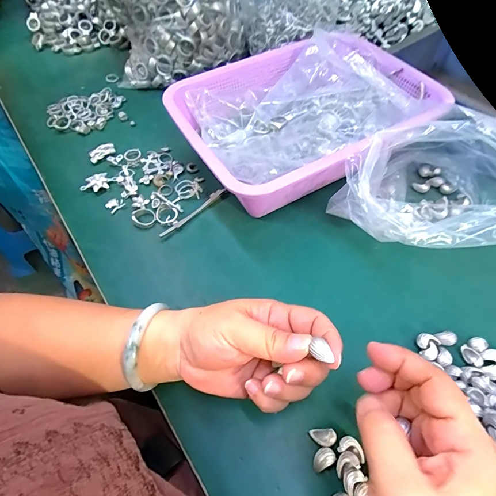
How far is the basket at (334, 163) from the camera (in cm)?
41.7
